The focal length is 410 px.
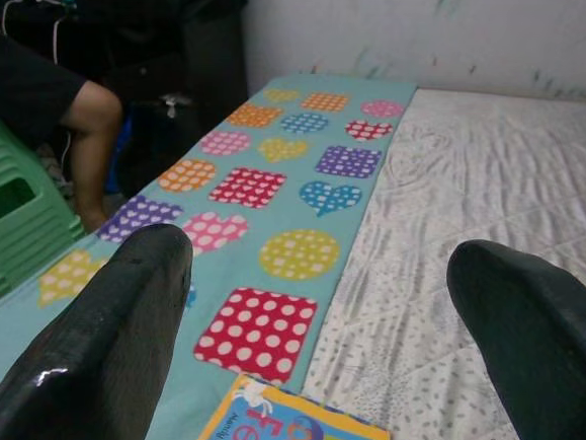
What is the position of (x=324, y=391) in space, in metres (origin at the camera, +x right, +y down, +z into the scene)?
(0.037, 0.205, 0.483)

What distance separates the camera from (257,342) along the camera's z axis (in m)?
0.55

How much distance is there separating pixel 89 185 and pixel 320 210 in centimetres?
82.2

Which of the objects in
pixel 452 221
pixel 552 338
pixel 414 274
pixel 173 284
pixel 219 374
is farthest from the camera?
pixel 452 221

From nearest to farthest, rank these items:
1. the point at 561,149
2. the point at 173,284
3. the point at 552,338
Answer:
the point at 552,338, the point at 173,284, the point at 561,149

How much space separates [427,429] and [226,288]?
34.2cm

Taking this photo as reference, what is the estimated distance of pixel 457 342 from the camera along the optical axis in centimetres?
52.7

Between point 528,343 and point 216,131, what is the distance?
1.10 m

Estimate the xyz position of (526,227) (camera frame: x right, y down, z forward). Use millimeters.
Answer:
(414, 14, 720)

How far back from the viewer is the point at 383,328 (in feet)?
1.82

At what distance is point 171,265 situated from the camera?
3.43 inches

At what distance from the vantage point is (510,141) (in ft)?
3.31

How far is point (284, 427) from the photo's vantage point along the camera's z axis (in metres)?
0.44

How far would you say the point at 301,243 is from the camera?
28.25 inches

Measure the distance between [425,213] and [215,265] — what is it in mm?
399

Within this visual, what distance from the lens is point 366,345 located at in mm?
534

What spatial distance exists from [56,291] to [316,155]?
1.984 ft

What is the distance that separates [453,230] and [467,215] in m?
0.06

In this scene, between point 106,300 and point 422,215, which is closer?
point 106,300

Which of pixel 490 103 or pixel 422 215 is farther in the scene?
pixel 490 103

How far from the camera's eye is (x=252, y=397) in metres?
0.47

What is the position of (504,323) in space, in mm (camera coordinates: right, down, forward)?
(42, 21, 80)

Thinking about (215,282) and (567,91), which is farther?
(567,91)
